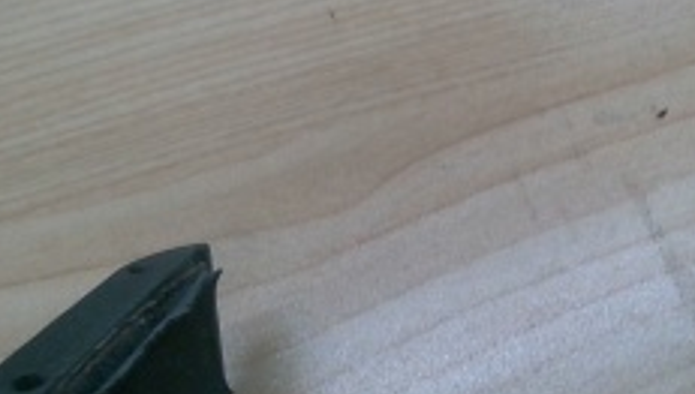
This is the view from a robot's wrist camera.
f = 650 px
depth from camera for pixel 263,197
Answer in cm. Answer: It's roughly 12.3 centimetres from the lens.
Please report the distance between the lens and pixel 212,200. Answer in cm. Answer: Roughly 12.4 centimetres.
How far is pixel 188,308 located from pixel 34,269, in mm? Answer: About 55 millimetres.
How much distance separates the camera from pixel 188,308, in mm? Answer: It's about 82 millimetres away.
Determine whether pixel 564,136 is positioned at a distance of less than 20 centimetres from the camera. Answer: yes
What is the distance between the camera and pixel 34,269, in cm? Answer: Around 12.3 centimetres.
